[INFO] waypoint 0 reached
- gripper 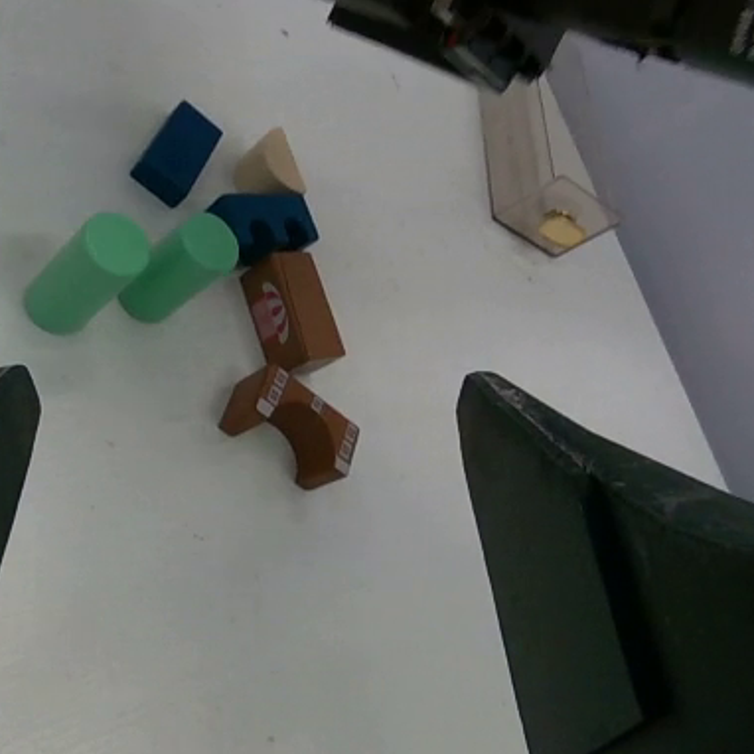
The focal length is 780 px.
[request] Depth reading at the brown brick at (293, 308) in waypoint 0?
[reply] 0.391 m.
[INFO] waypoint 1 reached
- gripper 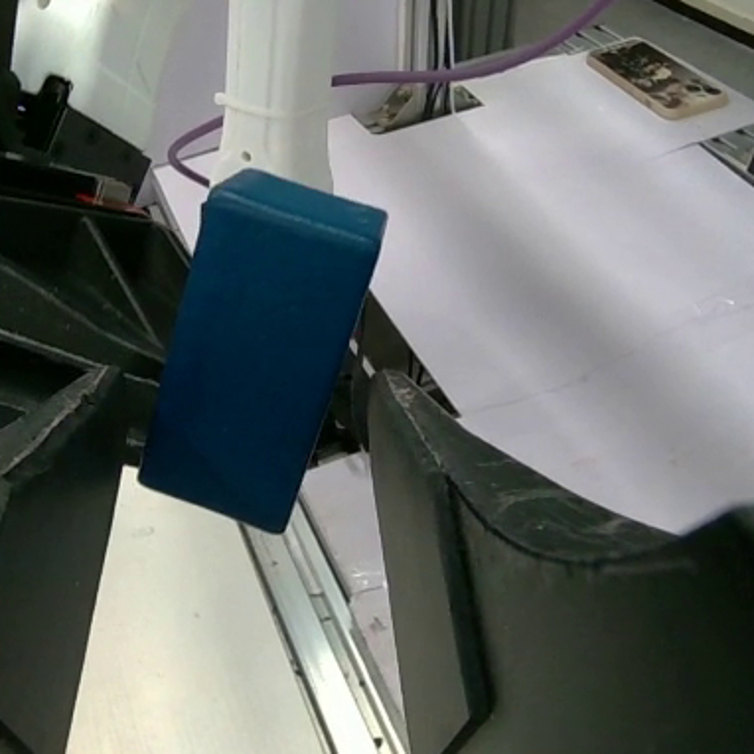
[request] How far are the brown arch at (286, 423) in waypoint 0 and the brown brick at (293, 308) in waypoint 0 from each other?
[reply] 0.057 m.
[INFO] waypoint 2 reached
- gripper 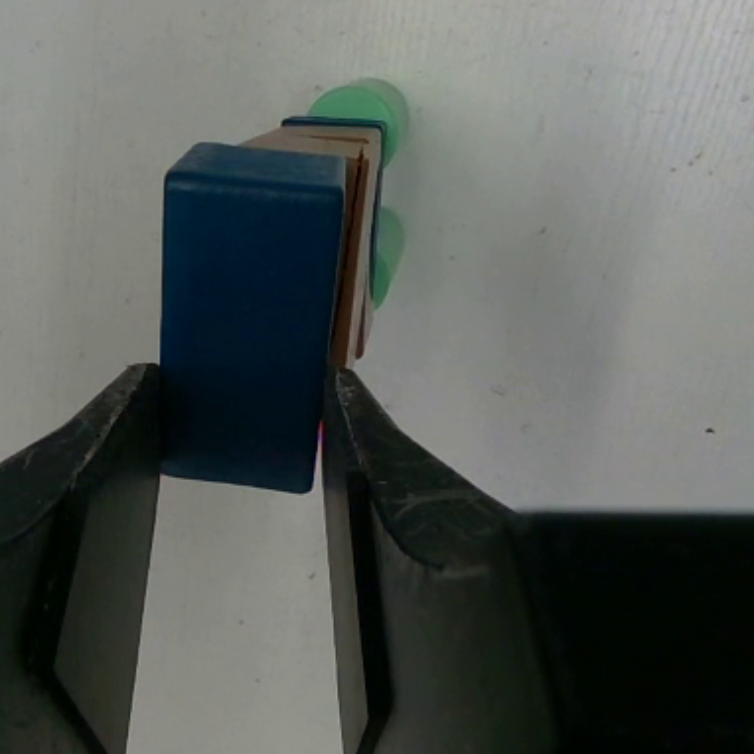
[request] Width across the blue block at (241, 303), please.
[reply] 0.030 m.
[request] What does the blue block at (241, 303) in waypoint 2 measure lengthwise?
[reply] 0.062 m.
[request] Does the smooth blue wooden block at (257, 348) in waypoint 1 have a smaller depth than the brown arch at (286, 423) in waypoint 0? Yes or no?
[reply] Yes.
